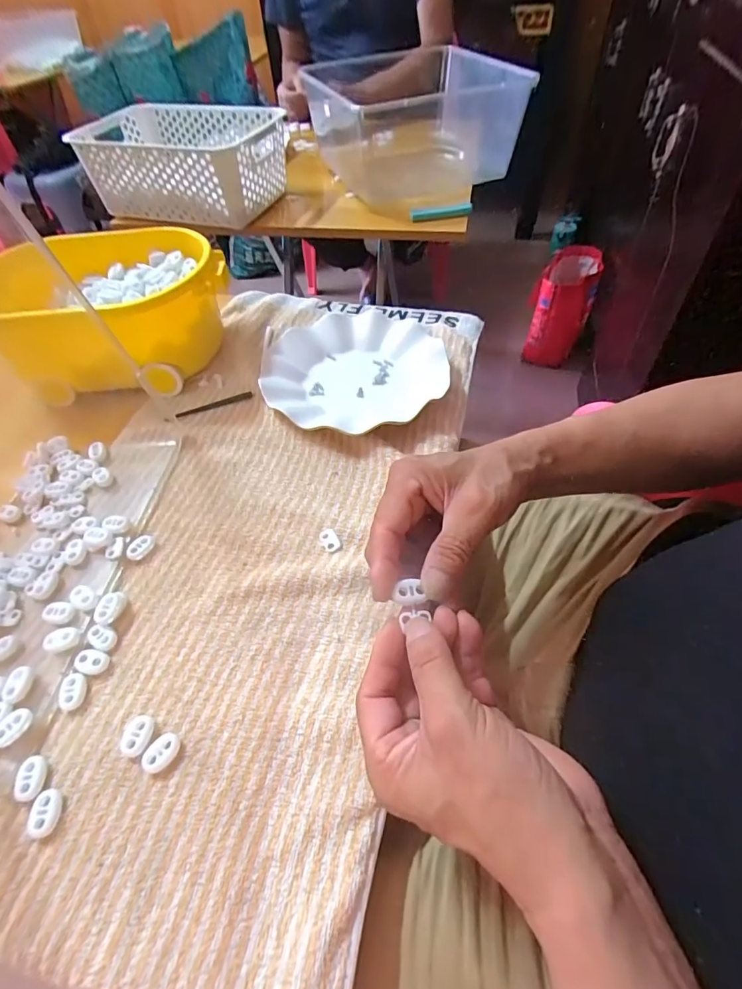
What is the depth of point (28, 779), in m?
0.268
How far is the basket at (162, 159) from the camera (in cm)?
79.2
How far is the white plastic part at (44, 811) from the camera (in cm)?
26.1
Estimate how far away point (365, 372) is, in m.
0.467
